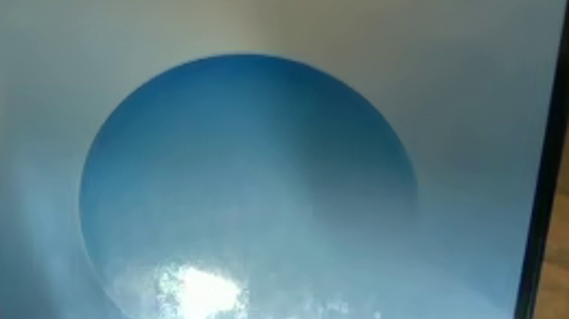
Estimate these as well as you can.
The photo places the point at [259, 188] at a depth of 9.1 cm.
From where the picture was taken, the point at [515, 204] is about 9.2 cm away.
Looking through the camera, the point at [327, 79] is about 8.6 cm away.
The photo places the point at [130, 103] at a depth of 8.7 cm.
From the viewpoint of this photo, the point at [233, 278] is 9.5 cm away.
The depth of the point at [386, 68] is 8.6 cm.
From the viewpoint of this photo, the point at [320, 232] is 9.3 cm away.
